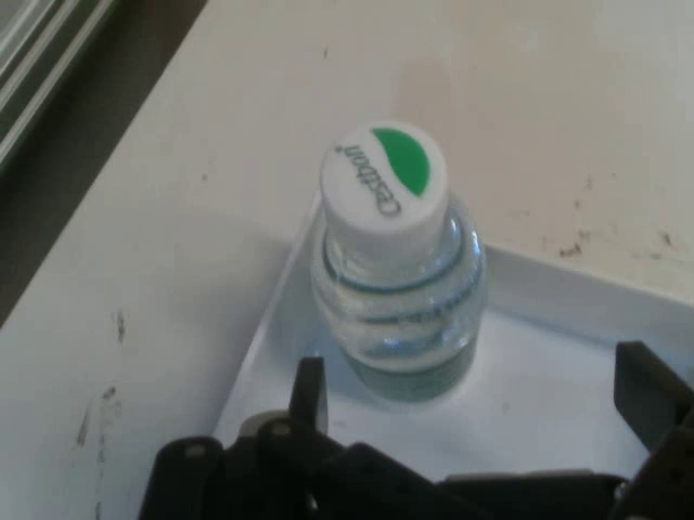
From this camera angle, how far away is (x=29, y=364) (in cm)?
35.5

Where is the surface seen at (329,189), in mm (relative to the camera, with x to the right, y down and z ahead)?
(-5, -18, 163)

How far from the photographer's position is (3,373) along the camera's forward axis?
35.4 cm

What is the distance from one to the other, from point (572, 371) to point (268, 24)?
280 mm

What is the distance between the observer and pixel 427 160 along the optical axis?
0.16m

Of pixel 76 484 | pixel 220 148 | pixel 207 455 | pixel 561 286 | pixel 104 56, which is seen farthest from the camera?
pixel 104 56

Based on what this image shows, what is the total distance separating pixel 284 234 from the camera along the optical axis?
0.37 metres

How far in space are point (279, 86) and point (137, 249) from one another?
0.432 ft

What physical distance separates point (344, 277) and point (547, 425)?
6.59 inches

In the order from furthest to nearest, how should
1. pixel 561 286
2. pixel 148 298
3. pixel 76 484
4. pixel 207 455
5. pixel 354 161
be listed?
pixel 148 298 → pixel 76 484 → pixel 561 286 → pixel 354 161 → pixel 207 455

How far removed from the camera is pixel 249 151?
1.282 ft

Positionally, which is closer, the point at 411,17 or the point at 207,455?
the point at 207,455

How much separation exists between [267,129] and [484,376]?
192mm

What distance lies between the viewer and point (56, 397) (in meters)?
0.35

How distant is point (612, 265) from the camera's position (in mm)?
340

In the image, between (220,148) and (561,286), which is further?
(220,148)

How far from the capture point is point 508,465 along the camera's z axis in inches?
12.13

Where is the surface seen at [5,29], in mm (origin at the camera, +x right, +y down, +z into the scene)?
(-257, -173, 498)

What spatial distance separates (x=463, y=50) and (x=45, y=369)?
0.987 ft

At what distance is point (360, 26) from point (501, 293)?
204mm

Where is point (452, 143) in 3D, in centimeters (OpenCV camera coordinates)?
(6.0, -6.7, 37.7)

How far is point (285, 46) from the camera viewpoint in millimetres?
416

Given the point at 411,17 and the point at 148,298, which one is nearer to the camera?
the point at 148,298
